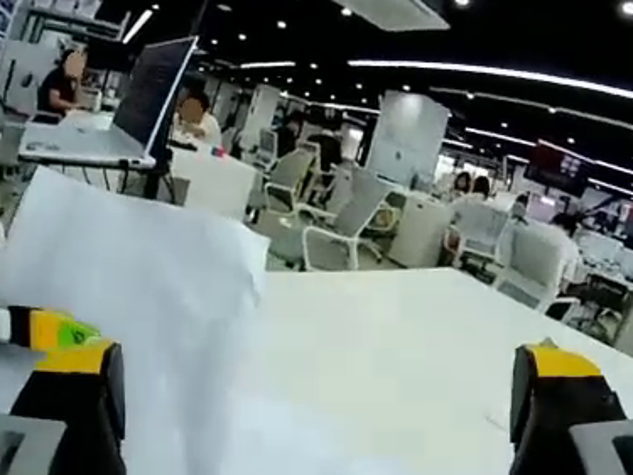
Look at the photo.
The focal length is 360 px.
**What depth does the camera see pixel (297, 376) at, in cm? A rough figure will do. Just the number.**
39

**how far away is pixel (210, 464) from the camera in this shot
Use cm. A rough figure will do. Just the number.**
17

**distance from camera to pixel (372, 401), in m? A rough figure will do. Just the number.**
0.38

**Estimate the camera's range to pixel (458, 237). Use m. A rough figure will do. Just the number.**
3.49

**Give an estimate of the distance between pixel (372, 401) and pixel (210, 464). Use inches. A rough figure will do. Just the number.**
10

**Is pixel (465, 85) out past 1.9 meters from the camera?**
yes

